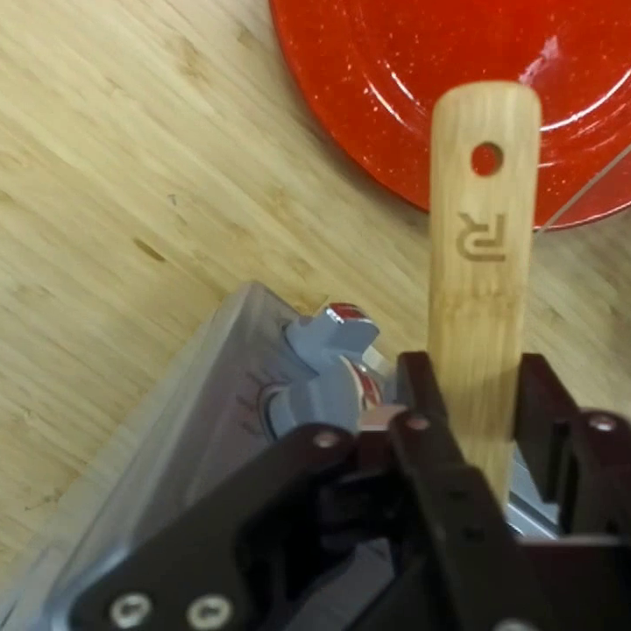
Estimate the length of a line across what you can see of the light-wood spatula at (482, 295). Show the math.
True span ≈ 2.3 cm
Edges: (428, 292), (525, 298)
Span in the image = √((525 − 428)² + (298 − 292)²) = 97 px
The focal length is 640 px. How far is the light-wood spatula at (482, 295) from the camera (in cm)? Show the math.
Depth = focal length × true span ÷ span in the image = 640 × 2.3 ÷ 97 = 15.2 cm
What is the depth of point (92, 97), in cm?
32.1
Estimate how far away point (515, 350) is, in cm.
15.8
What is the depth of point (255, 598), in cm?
9.7
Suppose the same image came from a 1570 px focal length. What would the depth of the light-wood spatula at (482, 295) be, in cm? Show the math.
Depth = focal length × true span ÷ span in the image = 1570 × 2.3 ÷ 97 = 37.2 cm
